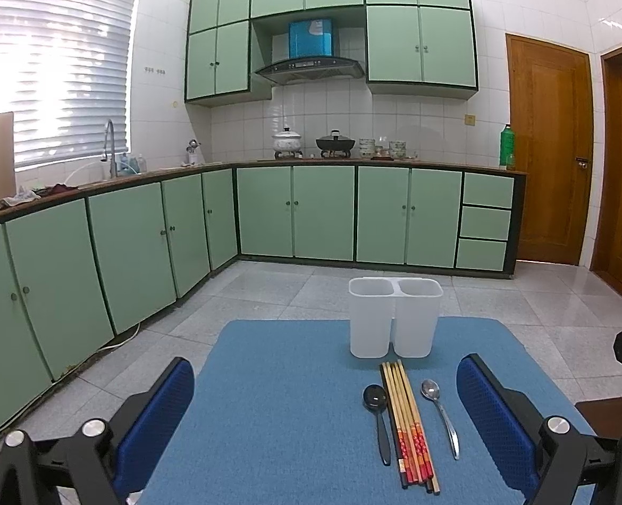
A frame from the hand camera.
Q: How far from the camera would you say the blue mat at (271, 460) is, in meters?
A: 0.328 m.
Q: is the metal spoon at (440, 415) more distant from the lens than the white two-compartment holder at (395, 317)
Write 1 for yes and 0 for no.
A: 0
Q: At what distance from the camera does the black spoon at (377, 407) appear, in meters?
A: 0.408 m.
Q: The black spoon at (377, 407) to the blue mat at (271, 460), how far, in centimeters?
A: 16.4 cm.
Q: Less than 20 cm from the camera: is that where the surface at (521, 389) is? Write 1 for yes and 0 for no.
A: 0
